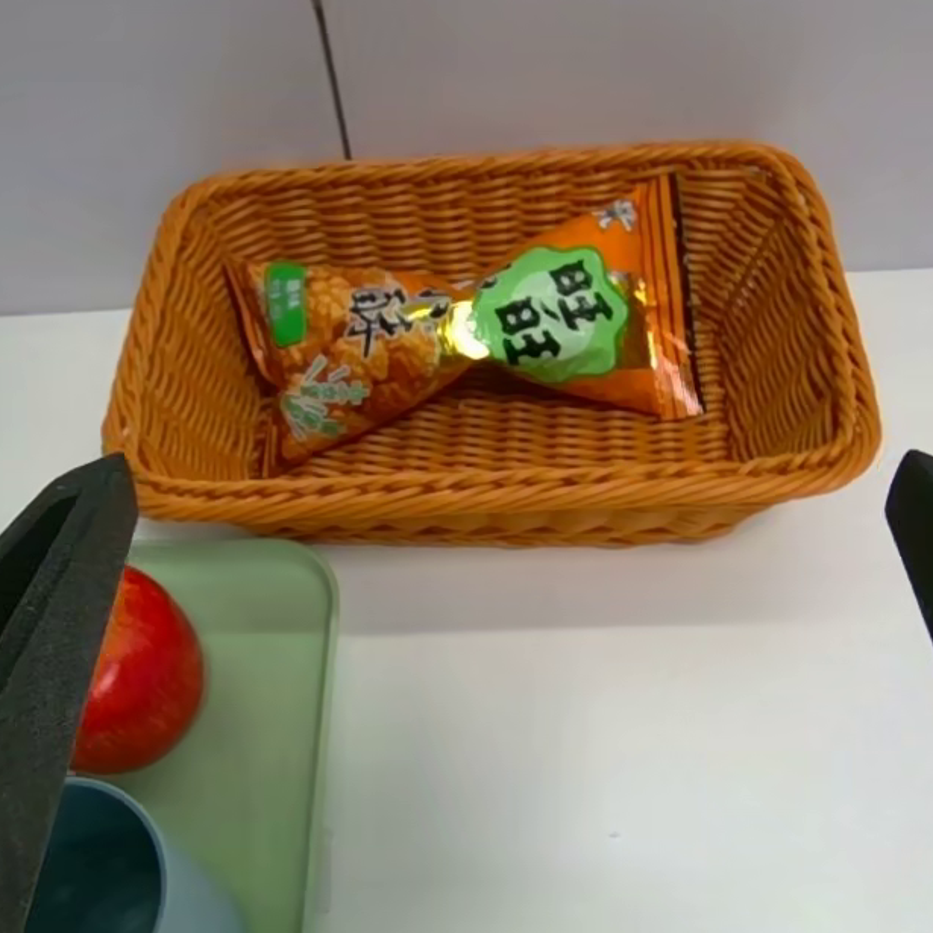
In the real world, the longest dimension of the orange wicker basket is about 29.3 cm.
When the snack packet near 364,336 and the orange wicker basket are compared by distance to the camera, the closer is the orange wicker basket.
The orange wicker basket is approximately 17.9 cm in width.
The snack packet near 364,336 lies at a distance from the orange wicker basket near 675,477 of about 14.7 cm.
